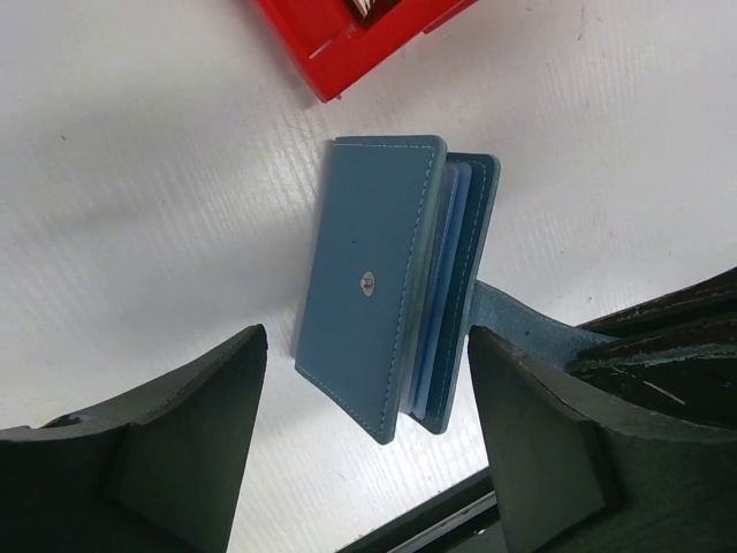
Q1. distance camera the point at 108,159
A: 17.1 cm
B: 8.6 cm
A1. A

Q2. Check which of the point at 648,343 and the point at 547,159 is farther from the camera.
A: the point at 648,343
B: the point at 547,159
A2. B

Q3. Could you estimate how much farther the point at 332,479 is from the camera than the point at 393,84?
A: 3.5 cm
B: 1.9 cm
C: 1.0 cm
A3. A

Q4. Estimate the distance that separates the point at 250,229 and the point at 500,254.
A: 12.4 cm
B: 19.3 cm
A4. A

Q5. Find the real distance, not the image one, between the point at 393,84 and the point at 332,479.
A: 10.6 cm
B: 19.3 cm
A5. B

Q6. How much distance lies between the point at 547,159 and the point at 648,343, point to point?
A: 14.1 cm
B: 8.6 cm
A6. A

